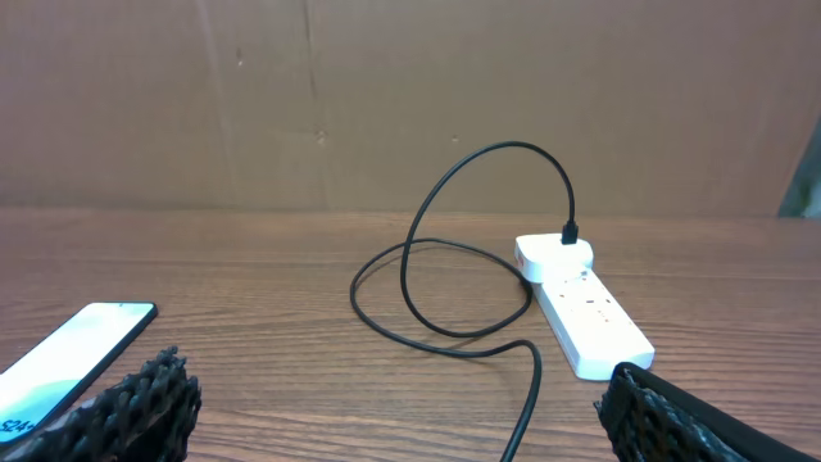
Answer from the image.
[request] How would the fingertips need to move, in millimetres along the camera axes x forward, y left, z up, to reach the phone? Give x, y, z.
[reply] (241, 288, -83)
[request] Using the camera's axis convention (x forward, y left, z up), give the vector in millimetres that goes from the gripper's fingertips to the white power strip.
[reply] (244, -161, -56)
